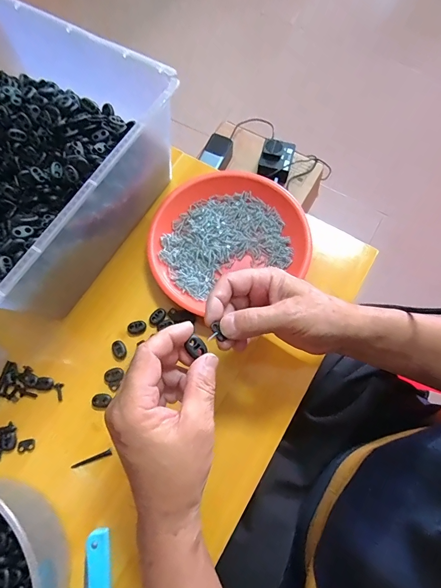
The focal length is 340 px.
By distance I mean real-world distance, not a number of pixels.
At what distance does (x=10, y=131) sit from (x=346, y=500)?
21.57 inches

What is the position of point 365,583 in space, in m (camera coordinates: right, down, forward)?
(0.111, 0.223, 0.259)

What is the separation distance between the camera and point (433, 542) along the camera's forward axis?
228 millimetres

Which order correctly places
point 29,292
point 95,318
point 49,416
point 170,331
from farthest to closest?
point 95,318, point 49,416, point 29,292, point 170,331

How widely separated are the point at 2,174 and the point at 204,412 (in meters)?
0.376

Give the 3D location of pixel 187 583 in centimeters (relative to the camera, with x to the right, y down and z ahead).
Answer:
(-2.2, 19.0, 22.1)

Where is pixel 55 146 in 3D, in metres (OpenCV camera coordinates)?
(-0.197, -0.176, 0.402)

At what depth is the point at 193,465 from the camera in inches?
9.12

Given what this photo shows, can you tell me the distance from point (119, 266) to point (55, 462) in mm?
277

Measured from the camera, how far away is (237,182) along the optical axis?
0.437 metres

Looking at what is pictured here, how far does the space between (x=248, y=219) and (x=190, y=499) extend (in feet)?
1.047

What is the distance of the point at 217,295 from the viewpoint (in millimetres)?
298

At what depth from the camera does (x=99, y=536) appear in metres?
0.331

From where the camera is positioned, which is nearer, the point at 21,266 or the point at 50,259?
the point at 21,266

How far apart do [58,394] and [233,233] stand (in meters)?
0.281

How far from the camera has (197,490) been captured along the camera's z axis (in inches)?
9.14

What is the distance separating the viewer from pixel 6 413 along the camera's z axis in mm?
376

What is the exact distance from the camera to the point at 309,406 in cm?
43.5

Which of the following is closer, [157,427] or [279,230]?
[157,427]

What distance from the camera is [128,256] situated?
0.529m

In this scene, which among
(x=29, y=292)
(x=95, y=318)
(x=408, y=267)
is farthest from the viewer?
(x=408, y=267)

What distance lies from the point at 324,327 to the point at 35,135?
39.6 cm

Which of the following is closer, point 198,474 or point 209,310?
point 198,474
